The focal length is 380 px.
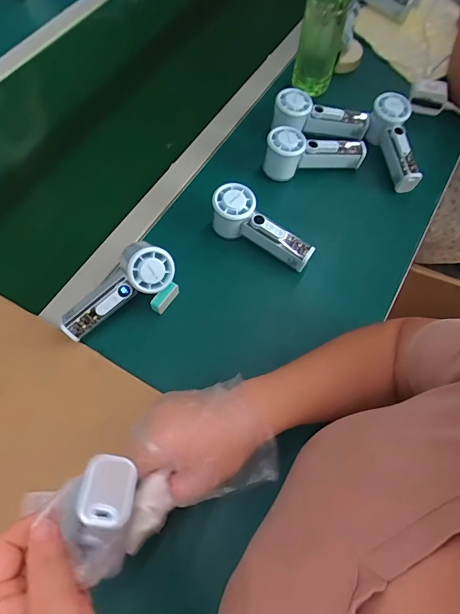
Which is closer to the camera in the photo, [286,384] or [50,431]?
[286,384]

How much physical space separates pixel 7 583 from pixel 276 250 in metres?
0.422

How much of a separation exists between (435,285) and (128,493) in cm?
88.3

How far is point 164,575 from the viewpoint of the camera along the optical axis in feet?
1.340

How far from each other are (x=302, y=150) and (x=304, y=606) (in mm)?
521

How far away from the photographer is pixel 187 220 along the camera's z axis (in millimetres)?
607

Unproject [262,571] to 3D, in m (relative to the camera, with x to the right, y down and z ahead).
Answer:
(0.023, 0.184, 0.264)

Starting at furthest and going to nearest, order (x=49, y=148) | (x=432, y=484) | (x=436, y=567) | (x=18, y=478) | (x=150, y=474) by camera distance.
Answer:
(x=49, y=148) → (x=18, y=478) → (x=150, y=474) → (x=432, y=484) → (x=436, y=567)

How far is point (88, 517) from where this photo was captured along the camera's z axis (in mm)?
221

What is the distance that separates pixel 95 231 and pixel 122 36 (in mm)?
720

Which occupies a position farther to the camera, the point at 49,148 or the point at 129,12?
the point at 49,148

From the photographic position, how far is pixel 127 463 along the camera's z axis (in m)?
0.244

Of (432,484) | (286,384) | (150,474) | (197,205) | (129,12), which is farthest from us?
(129,12)

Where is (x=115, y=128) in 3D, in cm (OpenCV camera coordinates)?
(-38.0, -59.4, 126.1)

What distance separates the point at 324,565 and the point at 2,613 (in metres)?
0.190

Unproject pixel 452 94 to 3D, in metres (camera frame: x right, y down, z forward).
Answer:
(0.373, -0.354, 0.635)

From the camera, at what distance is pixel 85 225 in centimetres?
150.3

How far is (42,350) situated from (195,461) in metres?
0.265

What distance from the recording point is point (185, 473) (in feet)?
0.957

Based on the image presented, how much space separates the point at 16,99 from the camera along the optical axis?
1088 millimetres

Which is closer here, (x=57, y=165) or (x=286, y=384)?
(x=286, y=384)

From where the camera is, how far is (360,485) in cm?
26.0

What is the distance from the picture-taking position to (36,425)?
442 mm
